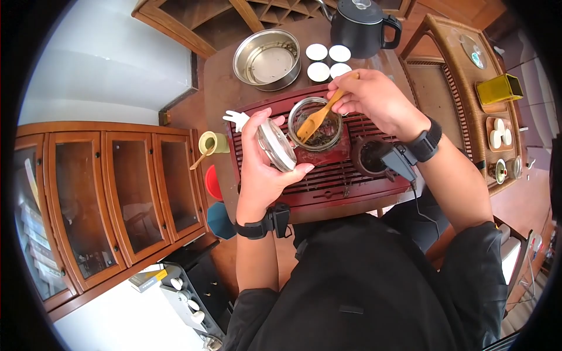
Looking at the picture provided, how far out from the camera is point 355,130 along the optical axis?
0.362 m

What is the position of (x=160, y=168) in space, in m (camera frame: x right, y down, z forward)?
(-0.785, -0.063, 0.890)

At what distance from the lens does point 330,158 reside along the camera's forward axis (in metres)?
0.384

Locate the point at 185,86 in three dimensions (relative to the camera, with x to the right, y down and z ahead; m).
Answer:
(-0.817, -0.726, 1.114)

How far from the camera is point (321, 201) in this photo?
15.91 inches

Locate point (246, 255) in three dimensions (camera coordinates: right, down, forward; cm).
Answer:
(-7.9, 14.2, 30.9)

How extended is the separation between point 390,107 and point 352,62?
0.991 ft

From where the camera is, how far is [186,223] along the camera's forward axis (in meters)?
1.199

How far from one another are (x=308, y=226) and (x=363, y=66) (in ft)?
1.655

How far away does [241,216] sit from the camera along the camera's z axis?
293 millimetres

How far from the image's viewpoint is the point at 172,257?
1.003 metres

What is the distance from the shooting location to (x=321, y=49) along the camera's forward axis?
1.188 feet

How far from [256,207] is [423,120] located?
0.274 metres

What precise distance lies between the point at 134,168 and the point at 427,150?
1574 millimetres

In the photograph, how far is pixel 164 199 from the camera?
905 mm

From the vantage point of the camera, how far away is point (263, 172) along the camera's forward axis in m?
0.257

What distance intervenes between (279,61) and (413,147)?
38.6cm

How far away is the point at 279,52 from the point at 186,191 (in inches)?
46.38
